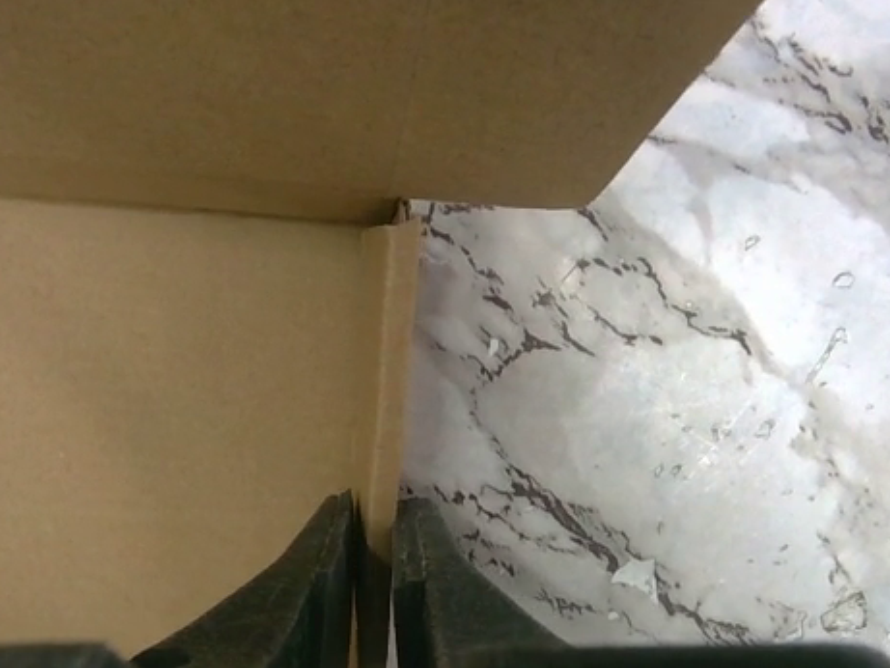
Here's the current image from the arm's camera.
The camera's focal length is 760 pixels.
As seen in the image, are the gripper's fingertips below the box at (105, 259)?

yes

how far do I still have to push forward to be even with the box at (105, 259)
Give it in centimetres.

3.5

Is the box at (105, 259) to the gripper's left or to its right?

left

